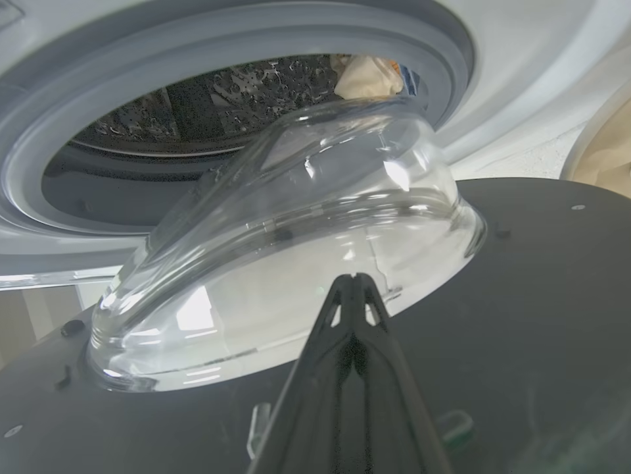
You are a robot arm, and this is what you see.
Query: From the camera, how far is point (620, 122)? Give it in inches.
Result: approximately 9.1 inches
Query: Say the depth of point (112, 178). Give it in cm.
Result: approximately 30.8 centimetres
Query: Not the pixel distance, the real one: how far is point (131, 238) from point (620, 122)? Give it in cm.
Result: approximately 45.0 centimetres
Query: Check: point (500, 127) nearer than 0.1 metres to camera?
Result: no
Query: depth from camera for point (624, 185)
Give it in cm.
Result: approximately 30.5 centimetres
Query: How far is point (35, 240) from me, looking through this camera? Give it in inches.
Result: approximately 10.3 inches
